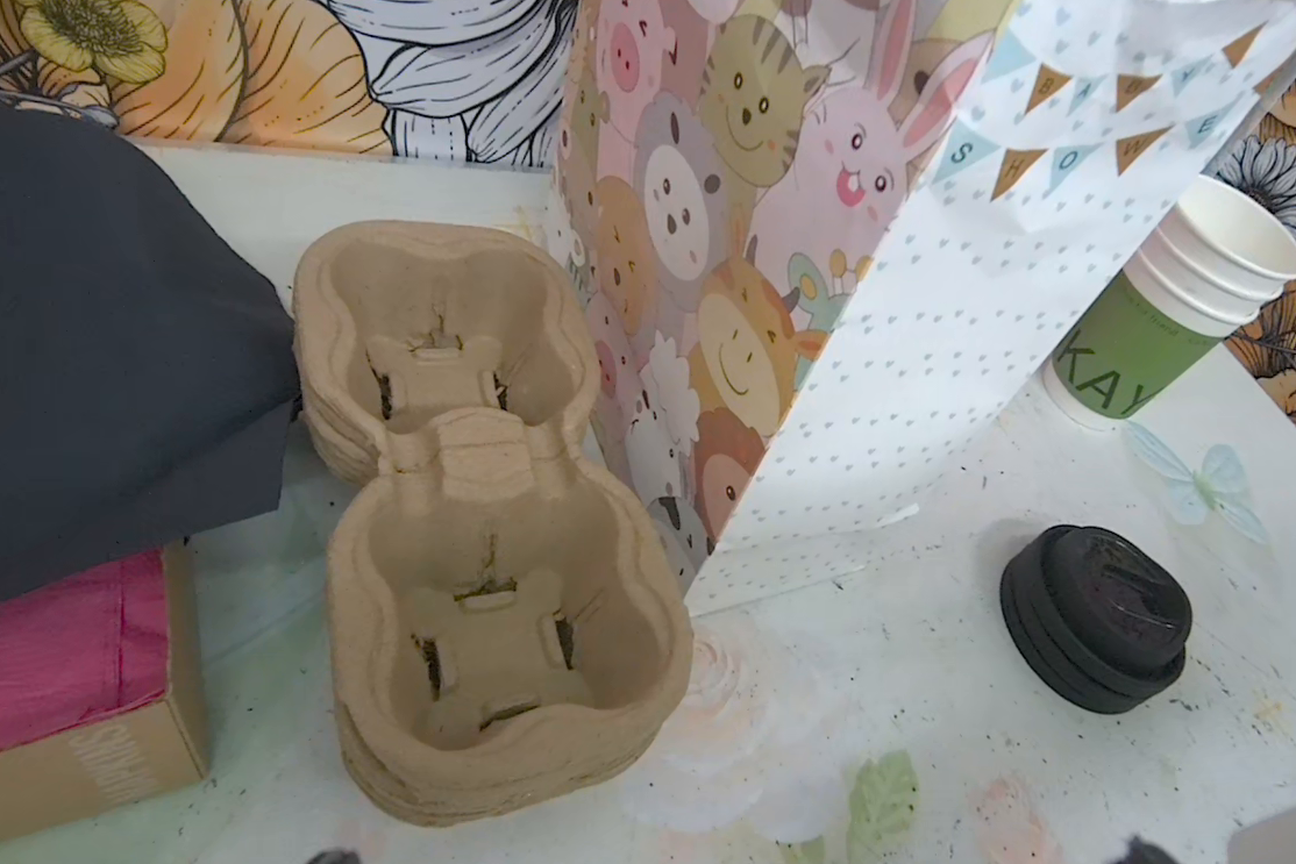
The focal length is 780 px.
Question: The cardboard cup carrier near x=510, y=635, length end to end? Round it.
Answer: Estimated 21 cm.

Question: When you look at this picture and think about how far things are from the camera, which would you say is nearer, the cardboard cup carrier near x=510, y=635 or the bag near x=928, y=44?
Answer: Looks like the bag.

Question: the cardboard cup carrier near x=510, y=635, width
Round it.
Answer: 10 cm

